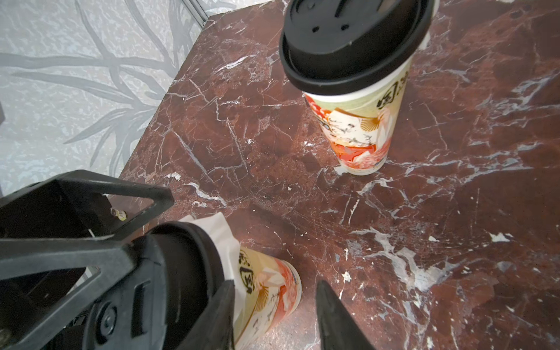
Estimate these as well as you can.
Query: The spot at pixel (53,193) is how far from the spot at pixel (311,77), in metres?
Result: 0.202 meters.
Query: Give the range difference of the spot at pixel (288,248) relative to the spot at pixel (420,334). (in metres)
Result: 0.081 meters.
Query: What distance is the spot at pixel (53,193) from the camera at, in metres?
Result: 0.147 meters.
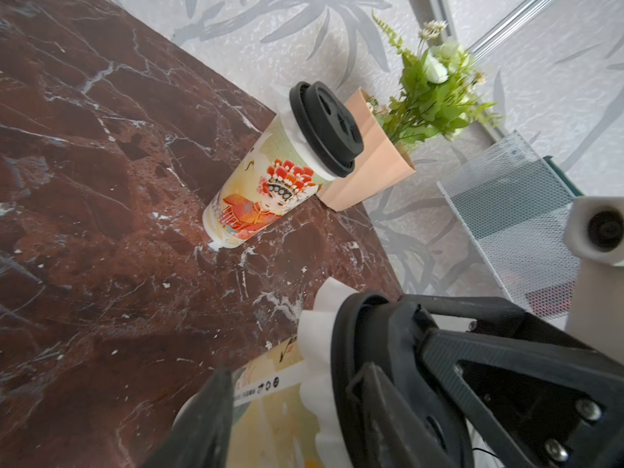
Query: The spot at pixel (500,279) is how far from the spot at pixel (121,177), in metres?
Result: 0.683 meters.
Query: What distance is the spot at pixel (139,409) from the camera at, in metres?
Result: 0.181 meters.
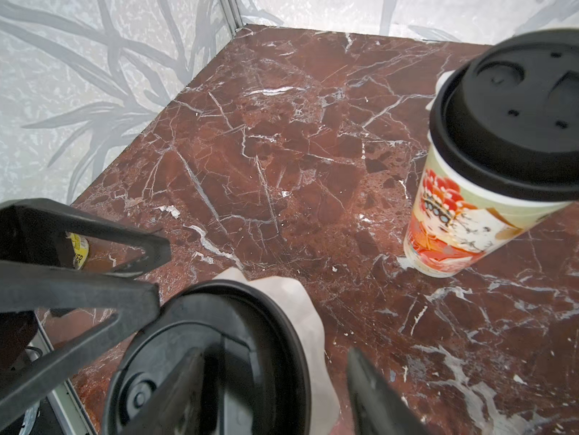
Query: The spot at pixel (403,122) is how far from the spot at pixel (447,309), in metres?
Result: 0.244 meters.
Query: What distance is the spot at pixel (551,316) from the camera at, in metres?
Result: 0.235 meters.
